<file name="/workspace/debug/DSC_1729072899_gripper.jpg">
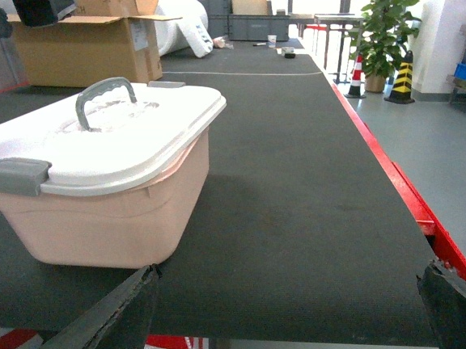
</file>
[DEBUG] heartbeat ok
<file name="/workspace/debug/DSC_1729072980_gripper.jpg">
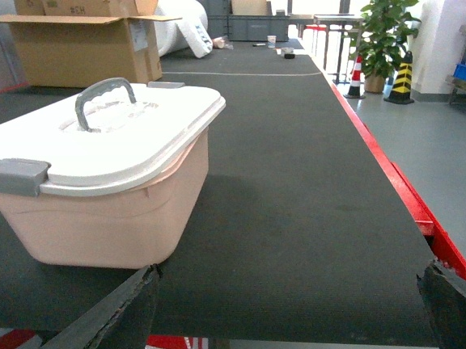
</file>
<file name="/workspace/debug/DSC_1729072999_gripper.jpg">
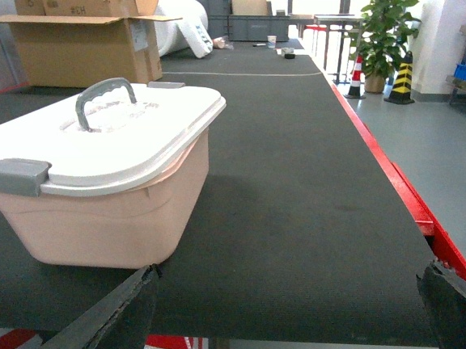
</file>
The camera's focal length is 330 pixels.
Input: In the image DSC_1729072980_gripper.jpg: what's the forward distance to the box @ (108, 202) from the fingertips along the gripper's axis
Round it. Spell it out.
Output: Twenty-one centimetres
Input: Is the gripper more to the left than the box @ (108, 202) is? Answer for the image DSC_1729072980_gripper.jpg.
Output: No
